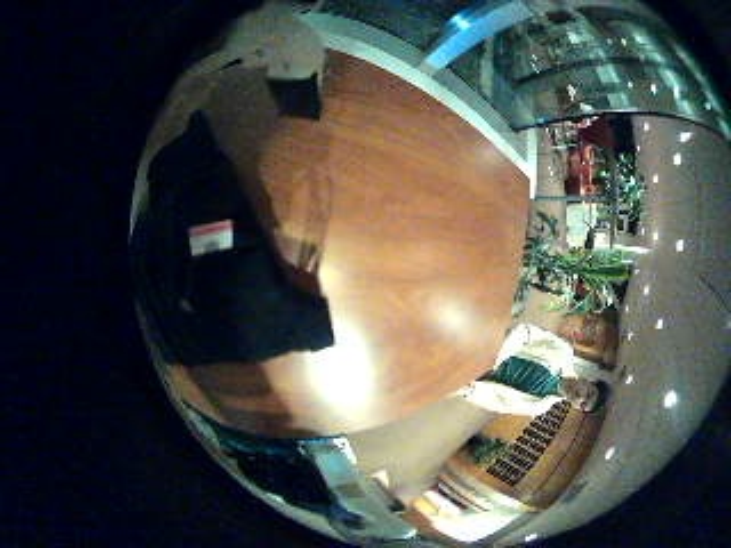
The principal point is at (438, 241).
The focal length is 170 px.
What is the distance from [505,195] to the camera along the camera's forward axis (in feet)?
1.25

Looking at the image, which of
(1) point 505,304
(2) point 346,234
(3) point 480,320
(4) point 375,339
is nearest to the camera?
(2) point 346,234

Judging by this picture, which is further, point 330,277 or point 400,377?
point 400,377

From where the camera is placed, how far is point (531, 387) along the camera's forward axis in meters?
0.64

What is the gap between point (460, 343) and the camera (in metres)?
0.33

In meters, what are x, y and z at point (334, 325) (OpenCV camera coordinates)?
(-0.128, 0.104, 0.178)

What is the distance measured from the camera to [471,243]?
12.50 inches

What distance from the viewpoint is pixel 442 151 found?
0.829 feet

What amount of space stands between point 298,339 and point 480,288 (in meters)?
0.32

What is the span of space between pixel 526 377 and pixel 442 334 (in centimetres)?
80.2

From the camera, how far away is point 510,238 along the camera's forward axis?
414 millimetres

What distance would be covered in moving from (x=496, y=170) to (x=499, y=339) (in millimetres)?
461

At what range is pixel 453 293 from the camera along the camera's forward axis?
0.30 meters

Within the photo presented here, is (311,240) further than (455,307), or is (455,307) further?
(455,307)

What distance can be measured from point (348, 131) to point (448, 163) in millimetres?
158

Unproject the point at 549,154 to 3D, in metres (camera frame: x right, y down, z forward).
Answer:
(2.112, -1.663, 2.692)

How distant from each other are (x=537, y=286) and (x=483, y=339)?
757mm

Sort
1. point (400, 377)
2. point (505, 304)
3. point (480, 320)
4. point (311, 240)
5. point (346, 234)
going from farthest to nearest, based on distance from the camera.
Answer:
point (505, 304) → point (480, 320) → point (400, 377) → point (346, 234) → point (311, 240)

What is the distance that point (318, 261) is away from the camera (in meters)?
0.16

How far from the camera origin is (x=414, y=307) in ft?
0.82

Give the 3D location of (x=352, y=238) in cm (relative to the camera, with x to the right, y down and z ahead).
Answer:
(-10.0, -0.3, 18.6)

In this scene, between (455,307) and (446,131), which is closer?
(446,131)

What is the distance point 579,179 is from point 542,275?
173.81 inches
